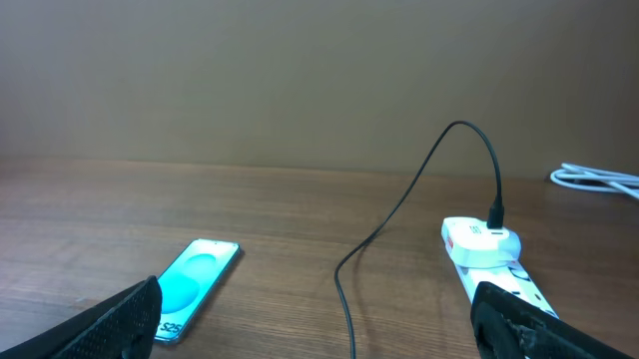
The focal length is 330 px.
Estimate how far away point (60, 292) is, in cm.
35.8
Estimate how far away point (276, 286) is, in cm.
36.0
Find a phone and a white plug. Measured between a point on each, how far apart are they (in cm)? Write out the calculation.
Phone: at (190, 279), depth ≈ 36.3 cm
White plug: at (482, 247), depth ≈ 33.1 cm
Difference across the image ≈ 31.6 cm
Depth difference = 36.3 - 33.1 = 3.2 cm
Straight-line distance = √(difference across the image² + depth difference²) = √(31.6² + 3.2²) = 31.8 cm
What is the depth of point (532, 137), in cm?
55.9
